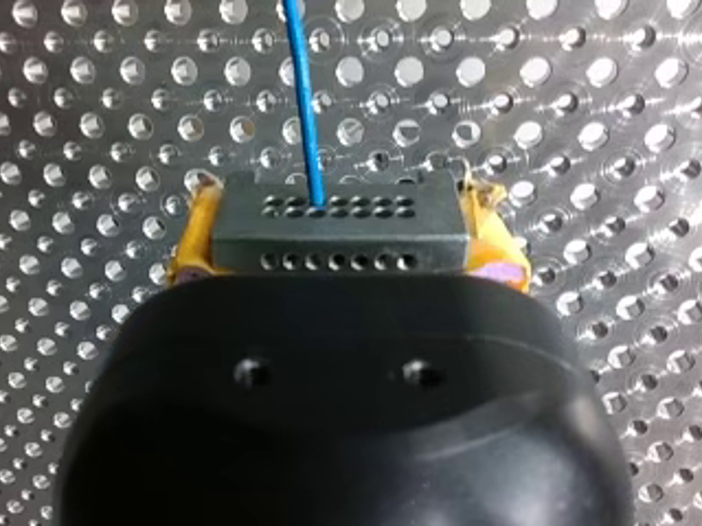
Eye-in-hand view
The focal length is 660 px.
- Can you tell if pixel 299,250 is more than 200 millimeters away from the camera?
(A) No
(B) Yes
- A
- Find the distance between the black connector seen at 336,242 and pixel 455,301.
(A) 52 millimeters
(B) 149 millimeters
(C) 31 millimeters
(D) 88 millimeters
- C
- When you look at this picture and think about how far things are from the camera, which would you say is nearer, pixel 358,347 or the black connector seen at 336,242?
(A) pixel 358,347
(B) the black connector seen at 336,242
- A
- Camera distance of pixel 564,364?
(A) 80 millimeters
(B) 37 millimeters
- A
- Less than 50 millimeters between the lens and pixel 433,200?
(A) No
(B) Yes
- A
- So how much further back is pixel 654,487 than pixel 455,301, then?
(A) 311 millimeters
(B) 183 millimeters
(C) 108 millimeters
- B
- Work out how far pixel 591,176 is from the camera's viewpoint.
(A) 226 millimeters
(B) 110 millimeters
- A
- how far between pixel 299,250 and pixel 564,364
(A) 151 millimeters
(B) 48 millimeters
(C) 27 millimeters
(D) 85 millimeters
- B
